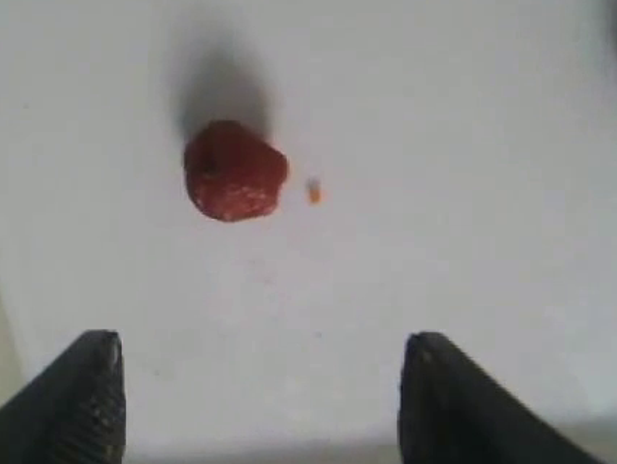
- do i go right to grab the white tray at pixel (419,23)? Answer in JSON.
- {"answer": true}
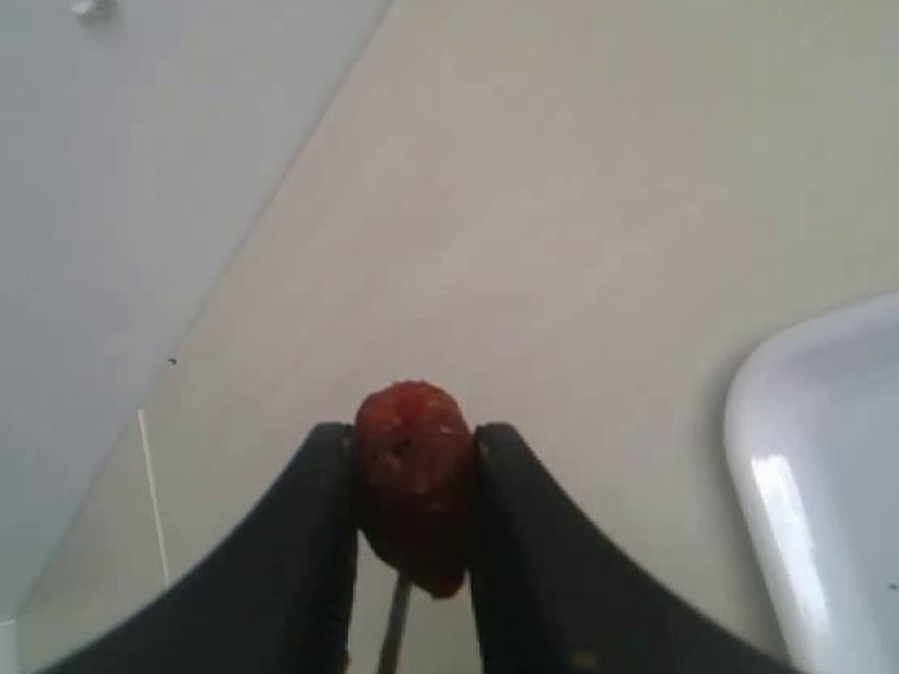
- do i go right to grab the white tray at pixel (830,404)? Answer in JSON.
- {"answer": true}
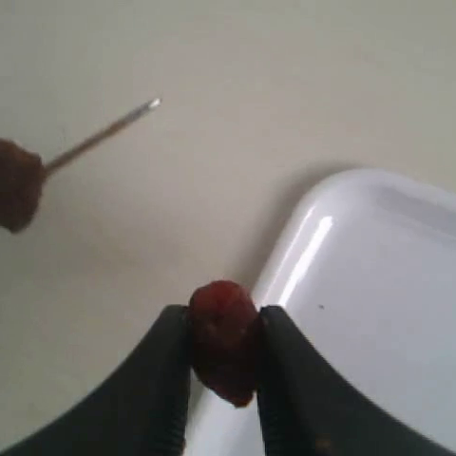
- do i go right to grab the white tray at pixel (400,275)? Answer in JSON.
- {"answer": true}
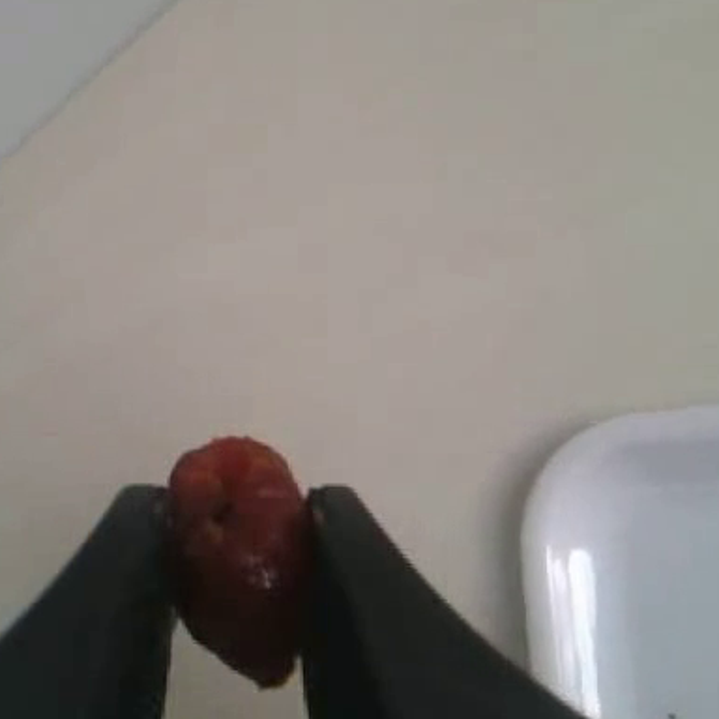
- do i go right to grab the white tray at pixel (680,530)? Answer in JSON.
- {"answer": true}
